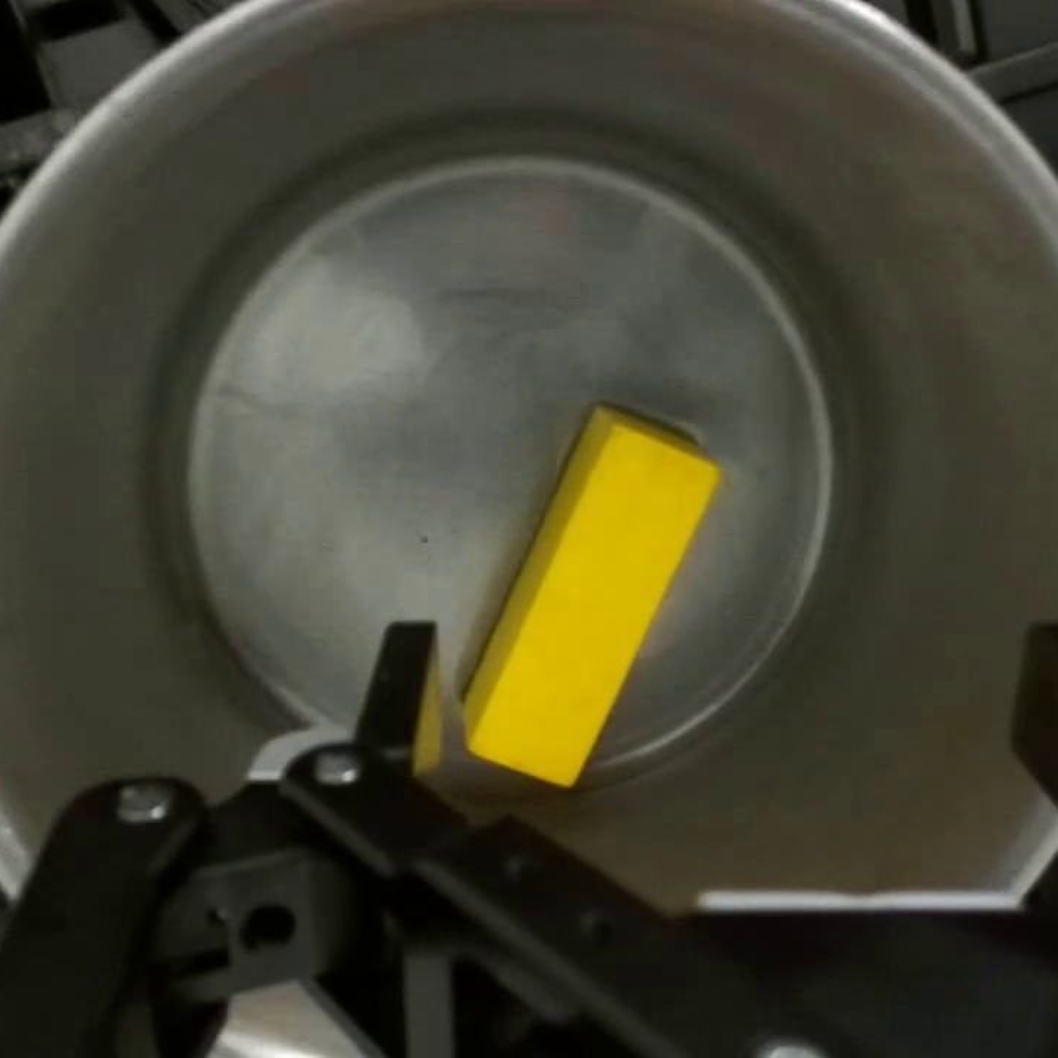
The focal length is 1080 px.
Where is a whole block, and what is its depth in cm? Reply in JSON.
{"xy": [597, 595], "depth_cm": 23.3}
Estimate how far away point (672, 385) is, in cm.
25.0
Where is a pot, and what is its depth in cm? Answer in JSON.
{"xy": [52, 398], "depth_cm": 17.9}
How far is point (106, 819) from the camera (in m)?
0.105
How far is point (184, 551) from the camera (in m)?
0.246
